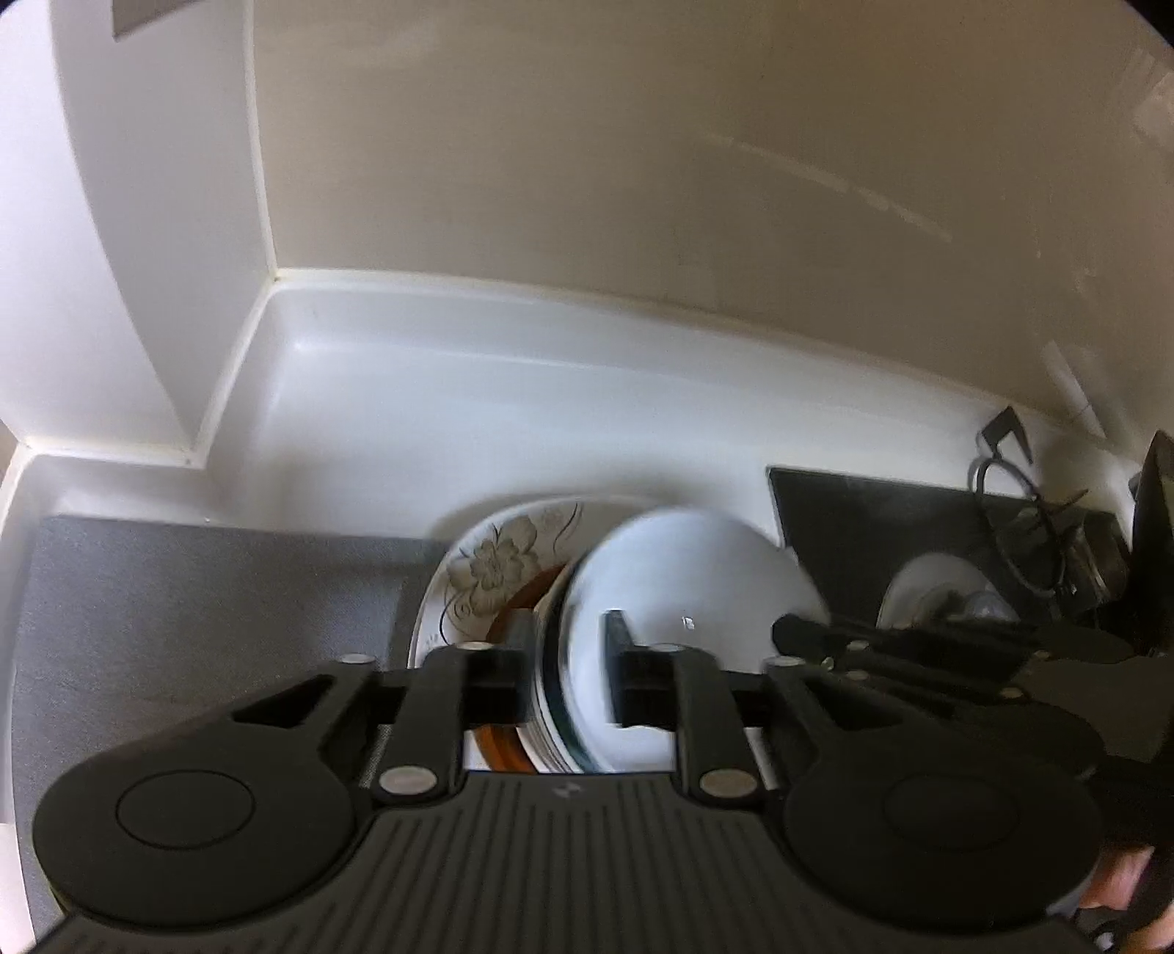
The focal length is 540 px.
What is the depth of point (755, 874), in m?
0.04
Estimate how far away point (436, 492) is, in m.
0.32
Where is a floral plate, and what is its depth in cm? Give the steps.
Pixel: (491, 565)
Endpoints: (479, 523), (528, 584)
Size in pixels = √((528 − 479)² + (584 − 523)²) = 78 px
True size ≈ 4.0 cm
Distance from the camera = focal length × true size / size in pixels = 540 × 4.0 / 78 = 27.7 cm
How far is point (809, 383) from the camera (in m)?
0.42
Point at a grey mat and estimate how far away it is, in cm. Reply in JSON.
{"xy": [183, 609], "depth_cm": 23.5}
